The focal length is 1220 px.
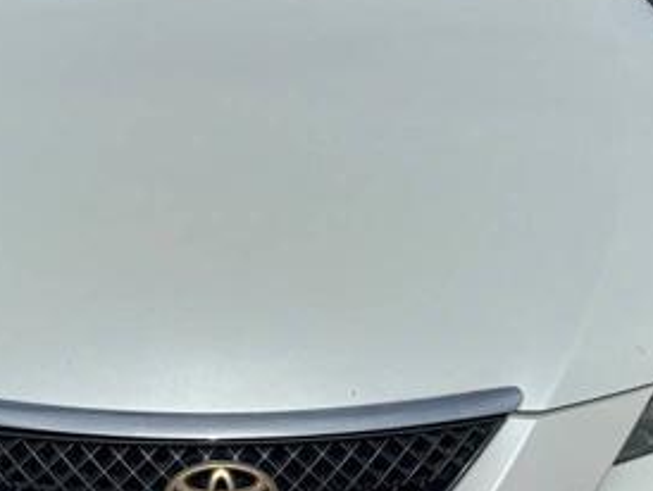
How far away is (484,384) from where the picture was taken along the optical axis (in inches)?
56.2

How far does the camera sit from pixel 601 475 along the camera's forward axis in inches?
56.9

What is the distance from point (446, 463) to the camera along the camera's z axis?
1.41 m

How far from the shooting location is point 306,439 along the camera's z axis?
1.38 meters

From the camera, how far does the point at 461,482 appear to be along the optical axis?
1406 mm
